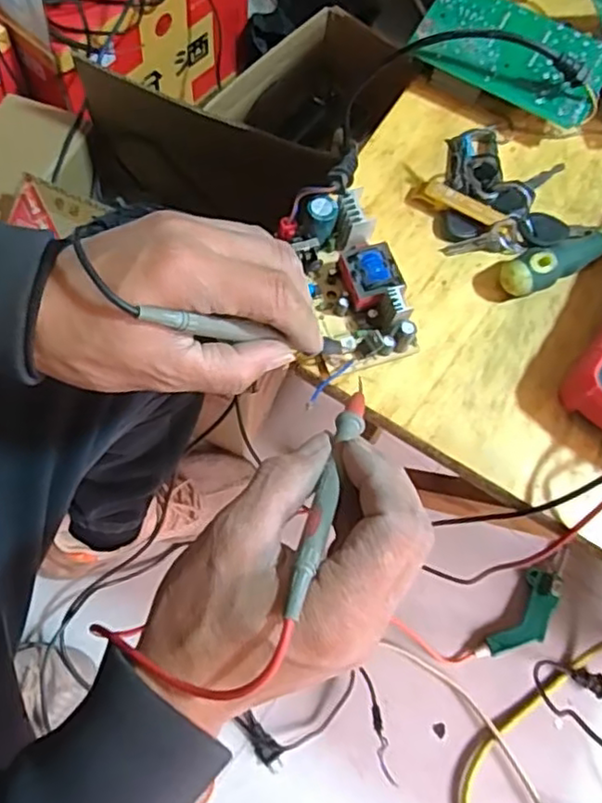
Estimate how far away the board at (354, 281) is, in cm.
37.1
